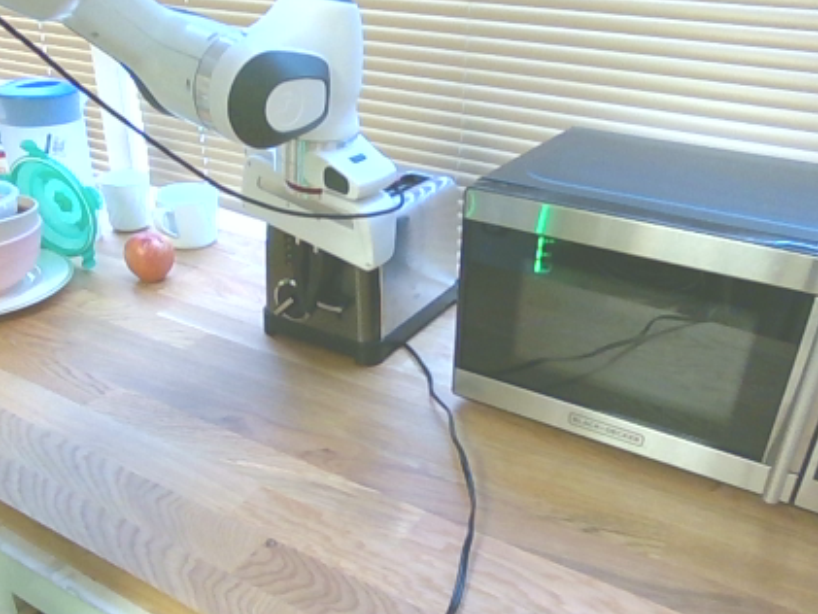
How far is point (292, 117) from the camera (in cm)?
67.0
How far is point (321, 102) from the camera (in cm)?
68.7
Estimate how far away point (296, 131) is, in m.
0.68
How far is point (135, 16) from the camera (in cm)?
65.6
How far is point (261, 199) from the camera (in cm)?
85.7
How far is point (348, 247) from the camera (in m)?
0.80
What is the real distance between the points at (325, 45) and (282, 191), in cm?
18.5
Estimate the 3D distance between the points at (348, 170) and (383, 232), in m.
0.07
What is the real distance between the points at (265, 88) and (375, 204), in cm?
16.4
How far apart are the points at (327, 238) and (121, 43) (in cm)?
26.5
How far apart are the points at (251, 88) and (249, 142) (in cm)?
4.9
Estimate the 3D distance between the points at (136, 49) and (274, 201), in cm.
21.8
